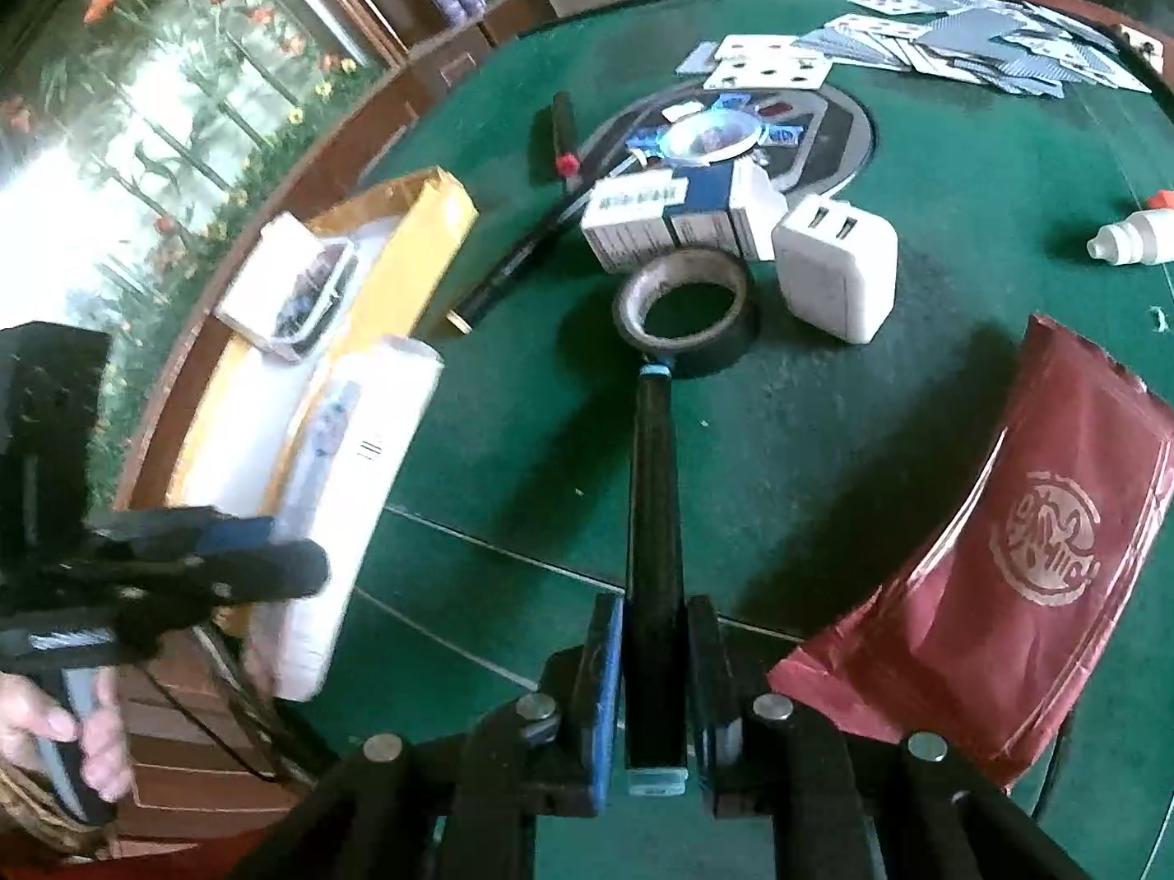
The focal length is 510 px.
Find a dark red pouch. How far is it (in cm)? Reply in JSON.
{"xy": [980, 646], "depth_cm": 10.8}
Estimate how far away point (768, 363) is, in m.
0.186
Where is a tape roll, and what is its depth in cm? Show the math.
Pixel: (710, 349)
Edges: (623, 339), (752, 289)
Size in the image = √((752 − 623)² + (339 − 289)²) = 138 px
Real size ≈ 5.3 cm
Distance = focal length × real size ÷ size in the image = 510 × 5.3 ÷ 138 = 19.6 cm
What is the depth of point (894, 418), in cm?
16.2
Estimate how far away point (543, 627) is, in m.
0.177
